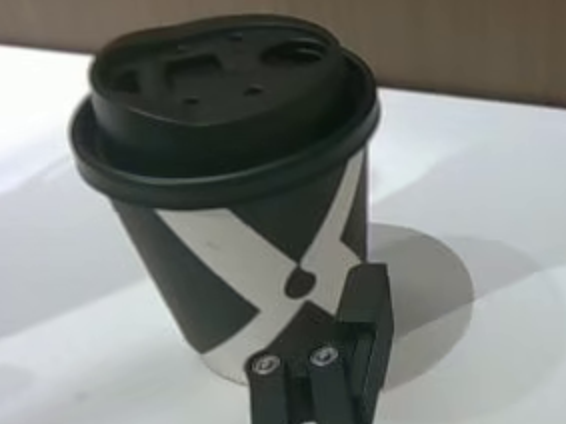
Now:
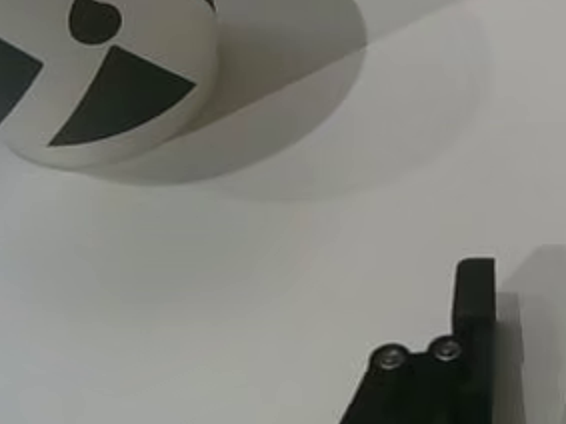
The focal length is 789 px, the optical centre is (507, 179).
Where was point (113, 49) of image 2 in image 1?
[306, 302]
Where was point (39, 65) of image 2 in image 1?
[257, 311]
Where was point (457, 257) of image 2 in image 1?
out of view
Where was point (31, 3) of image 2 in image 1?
[265, 272]
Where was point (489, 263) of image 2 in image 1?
out of view
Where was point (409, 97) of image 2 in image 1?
[505, 344]
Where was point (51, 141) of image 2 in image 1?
[245, 364]
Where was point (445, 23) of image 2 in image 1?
[533, 285]
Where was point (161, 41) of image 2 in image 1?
[334, 296]
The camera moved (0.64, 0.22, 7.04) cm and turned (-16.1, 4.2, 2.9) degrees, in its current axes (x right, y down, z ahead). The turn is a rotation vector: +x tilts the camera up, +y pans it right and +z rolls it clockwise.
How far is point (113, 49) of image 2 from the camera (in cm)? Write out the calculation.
Match in image 1: (306, 302)
Lens distortion: small
Corrected for the turn = (306, 302) rotated by (16.1, -4.2, -2.9) degrees = (245, 91)
Disparity in x = 245 - 113 = 132 px
Pixels from centre = 245 - 507 = -262 px
Depth = (focal length · move right - pixels from centre · move ahead) / disparity = (789 · 0.64 - (-262) · 7.04) / 132 = (504.96 - (-1844.48)) / 132 = 2349.44 / 132 = 17.8 cm
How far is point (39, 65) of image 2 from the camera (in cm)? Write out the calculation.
Match in image 1: (257, 311)
Lens distortion: too large to triangulate
Estimated depth ≈ 16.9 cm
